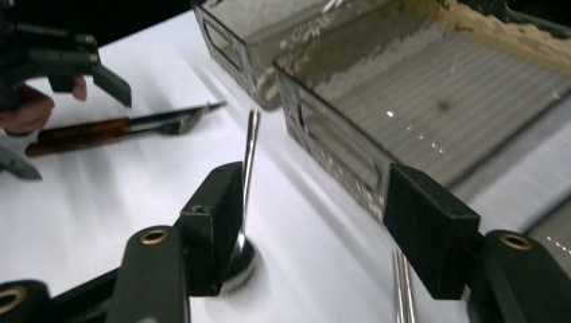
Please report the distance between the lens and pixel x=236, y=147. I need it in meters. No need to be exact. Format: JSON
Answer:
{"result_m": 0.28}
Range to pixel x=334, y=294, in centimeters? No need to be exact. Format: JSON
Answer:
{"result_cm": 19}
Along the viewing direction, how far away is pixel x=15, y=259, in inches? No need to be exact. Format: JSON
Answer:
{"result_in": 9}
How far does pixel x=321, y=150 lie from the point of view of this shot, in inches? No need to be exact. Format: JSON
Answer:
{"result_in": 9}
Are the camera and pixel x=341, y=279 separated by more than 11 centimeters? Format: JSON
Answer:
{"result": true}
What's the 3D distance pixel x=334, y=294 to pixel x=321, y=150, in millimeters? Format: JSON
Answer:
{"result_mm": 103}
